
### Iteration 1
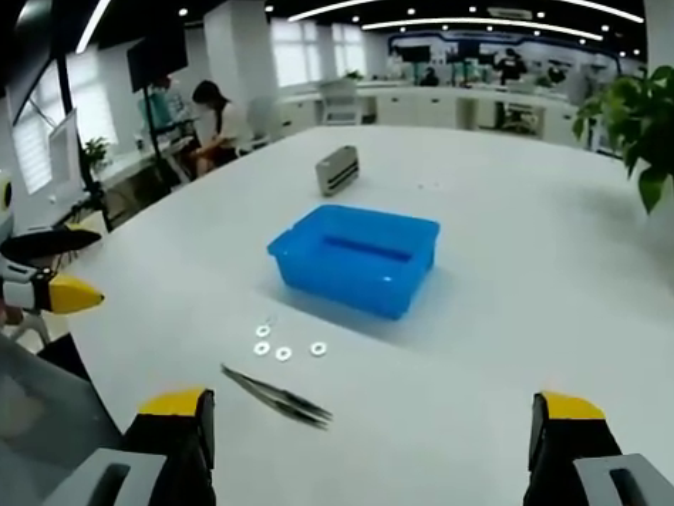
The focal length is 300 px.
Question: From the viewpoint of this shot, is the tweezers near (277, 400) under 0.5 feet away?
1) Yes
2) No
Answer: 2

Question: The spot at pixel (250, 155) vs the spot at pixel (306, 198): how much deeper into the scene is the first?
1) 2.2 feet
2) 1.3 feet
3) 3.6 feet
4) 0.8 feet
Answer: 2


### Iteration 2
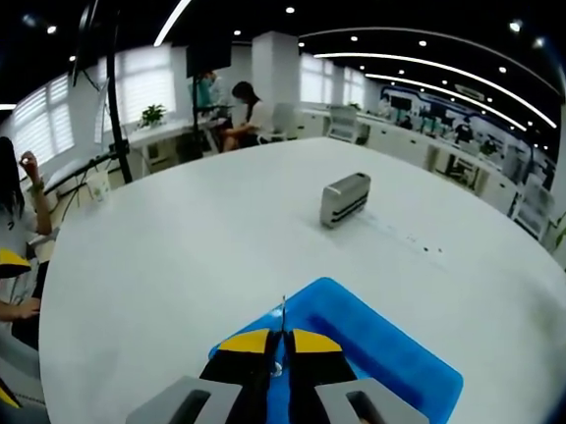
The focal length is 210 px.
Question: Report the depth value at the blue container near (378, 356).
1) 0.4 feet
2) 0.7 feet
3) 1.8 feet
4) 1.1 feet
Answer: 1

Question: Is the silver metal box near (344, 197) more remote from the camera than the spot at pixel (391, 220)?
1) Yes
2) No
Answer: 2


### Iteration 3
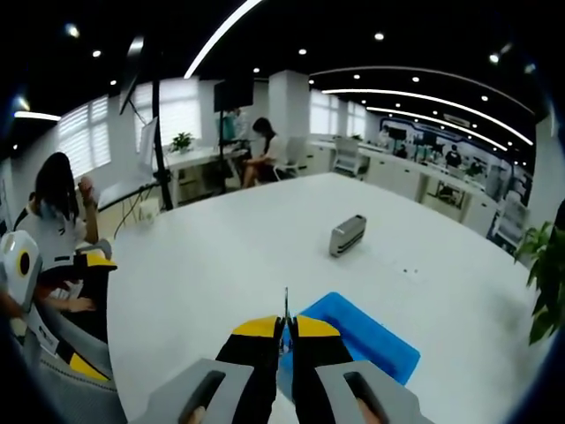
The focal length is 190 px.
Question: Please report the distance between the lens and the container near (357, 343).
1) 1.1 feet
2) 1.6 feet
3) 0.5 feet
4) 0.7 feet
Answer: 4

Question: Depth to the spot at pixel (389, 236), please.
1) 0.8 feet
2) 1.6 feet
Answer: 2


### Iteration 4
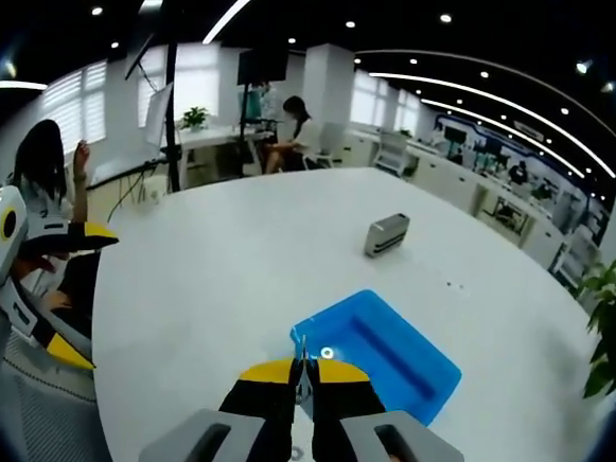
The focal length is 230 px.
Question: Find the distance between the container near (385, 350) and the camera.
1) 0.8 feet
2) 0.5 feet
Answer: 1

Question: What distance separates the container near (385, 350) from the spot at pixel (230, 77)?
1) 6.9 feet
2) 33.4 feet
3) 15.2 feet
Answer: 3


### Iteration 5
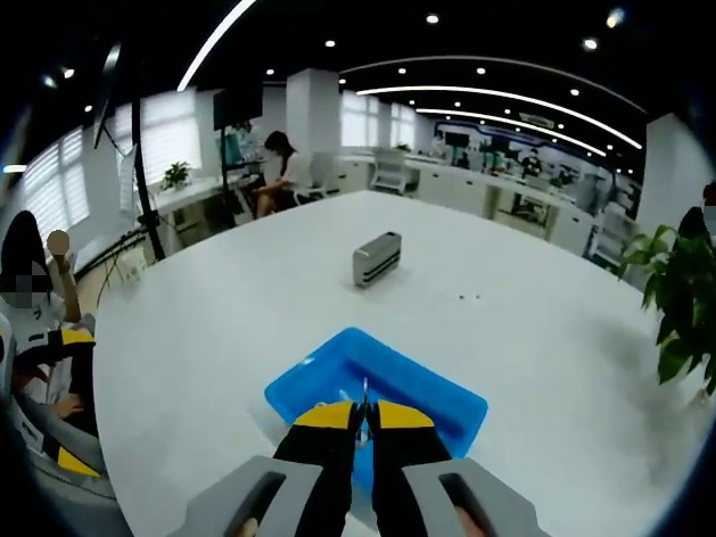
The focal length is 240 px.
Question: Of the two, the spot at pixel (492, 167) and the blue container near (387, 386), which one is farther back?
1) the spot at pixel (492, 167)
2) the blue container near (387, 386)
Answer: 1

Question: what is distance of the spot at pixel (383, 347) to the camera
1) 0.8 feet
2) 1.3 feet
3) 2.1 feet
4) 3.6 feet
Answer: 1

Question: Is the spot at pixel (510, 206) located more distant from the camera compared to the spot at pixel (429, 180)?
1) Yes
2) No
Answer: 1

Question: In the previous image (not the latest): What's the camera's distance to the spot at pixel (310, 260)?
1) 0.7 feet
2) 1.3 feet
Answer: 2


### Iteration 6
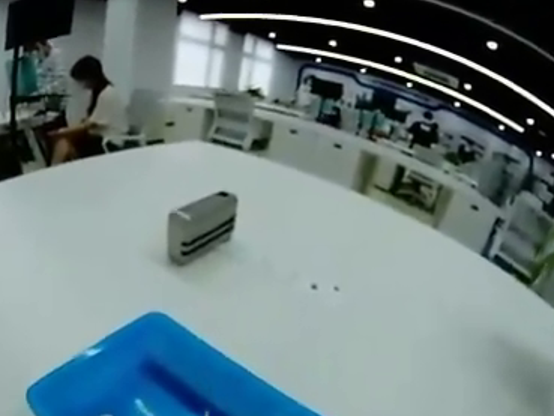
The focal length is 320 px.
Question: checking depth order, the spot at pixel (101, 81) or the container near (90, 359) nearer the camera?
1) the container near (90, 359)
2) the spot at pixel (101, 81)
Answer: 1

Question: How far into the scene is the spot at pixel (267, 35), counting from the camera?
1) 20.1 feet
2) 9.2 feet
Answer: 1

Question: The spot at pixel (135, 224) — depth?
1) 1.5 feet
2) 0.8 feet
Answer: 1

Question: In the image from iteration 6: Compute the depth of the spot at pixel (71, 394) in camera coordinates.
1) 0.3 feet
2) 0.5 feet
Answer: 2

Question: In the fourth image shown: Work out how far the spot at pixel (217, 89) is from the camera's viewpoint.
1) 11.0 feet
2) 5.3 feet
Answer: 1

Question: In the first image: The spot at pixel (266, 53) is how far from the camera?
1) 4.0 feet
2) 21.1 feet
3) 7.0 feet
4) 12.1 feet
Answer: 4

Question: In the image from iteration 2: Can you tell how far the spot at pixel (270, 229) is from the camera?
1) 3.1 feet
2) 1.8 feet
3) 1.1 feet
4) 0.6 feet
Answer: 3

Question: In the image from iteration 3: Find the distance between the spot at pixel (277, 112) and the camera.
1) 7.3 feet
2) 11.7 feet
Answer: 2

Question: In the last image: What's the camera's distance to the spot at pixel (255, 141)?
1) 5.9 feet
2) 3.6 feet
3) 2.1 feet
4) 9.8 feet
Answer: 4

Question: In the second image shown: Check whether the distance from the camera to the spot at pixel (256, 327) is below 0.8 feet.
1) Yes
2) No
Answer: 1

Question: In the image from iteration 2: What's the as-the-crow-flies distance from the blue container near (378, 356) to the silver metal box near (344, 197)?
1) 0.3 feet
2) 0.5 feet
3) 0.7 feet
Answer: 3

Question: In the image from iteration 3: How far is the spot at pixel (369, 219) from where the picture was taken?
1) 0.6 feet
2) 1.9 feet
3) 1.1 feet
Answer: 2

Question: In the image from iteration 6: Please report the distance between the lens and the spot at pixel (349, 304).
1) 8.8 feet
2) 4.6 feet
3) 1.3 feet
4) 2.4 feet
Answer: 3

